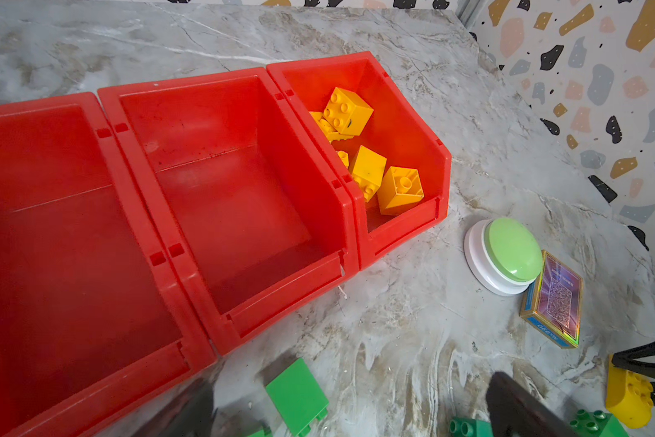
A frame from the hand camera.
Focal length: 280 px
Tap the green lego at 294,392 on its left side, camera view. Does the green lego at 294,392 end up farther or closer, relative to the yellow brick at 400,193?
closer
If the yellow brick at 400,193 were moved to the other side of the green lego at 294,392, which way would it travel in the picture, left or right?
left
In image coordinates where y increases downward, which object has the smaller y value: the green lego at 294,392 or the yellow brick at 400,193?
the yellow brick
